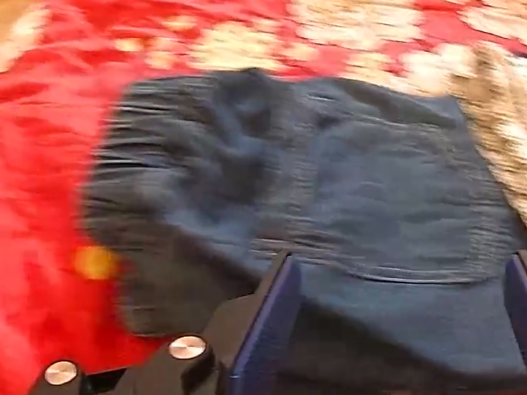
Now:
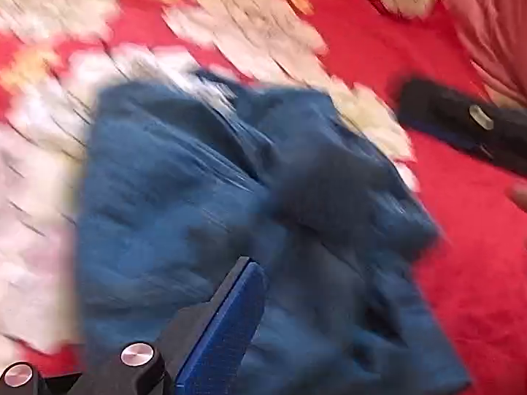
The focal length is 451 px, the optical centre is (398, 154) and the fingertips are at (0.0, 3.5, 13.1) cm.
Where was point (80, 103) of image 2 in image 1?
[428, 90]
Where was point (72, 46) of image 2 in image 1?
[395, 48]
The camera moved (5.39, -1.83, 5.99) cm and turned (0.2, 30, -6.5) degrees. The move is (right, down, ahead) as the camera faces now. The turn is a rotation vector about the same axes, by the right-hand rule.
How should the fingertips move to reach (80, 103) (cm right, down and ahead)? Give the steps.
Match in image 1: (428, 90)
Lens distortion: too large to triangulate
Depth by eye ~ 21.3 cm
Right of the camera ~ -18.4 cm
Down from the camera ~ -2.9 cm
From the fingertips = (right, down, depth) - fingertips = (-18.4, -2.9, 21.3) - (0.0, 3.5, 13.1) = (-18.4, -6.4, 8.2) cm
Between the fingers? no
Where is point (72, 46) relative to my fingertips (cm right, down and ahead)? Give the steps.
Match in image 1: (395, 48)
Lens distortion: too large to triangulate
Depth by eye ~ 23.5 cm
Right of the camera ~ -21.6 cm
Down from the camera ~ -7.1 cm
From the fingertips = (right, down, depth) - fingertips = (-21.6, -7.1, 23.5) - (0.0, 3.5, 13.1) = (-21.6, -10.6, 10.4) cm
Between the fingers? no
